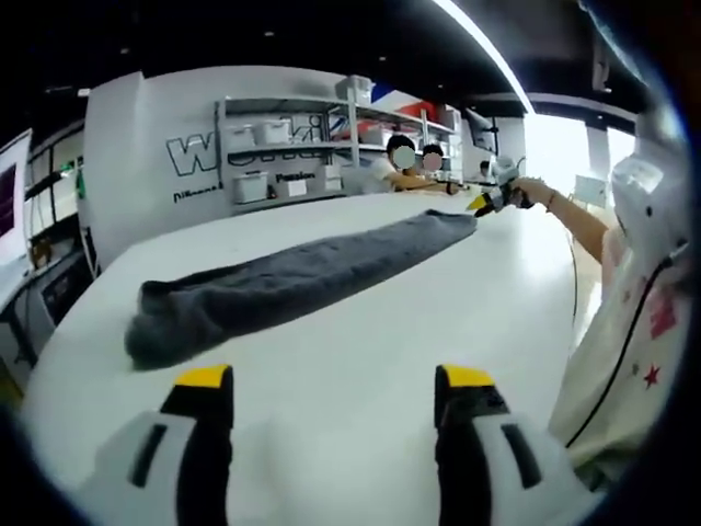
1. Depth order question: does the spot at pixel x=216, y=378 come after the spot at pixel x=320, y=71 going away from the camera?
no
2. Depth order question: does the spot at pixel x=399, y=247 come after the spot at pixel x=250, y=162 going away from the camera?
no
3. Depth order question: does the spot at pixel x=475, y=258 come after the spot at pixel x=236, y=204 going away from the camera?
no
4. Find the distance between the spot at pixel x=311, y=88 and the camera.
The camera sees the spot at pixel x=311, y=88 at a depth of 2.51 metres.
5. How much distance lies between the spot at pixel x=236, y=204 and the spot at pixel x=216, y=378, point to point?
The distance separating the spot at pixel x=236, y=204 and the spot at pixel x=216, y=378 is roughly 2.46 metres.
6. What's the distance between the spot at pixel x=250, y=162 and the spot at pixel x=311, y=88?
The 3D distance between the spot at pixel x=250, y=162 and the spot at pixel x=311, y=88 comes to 1.45 metres.
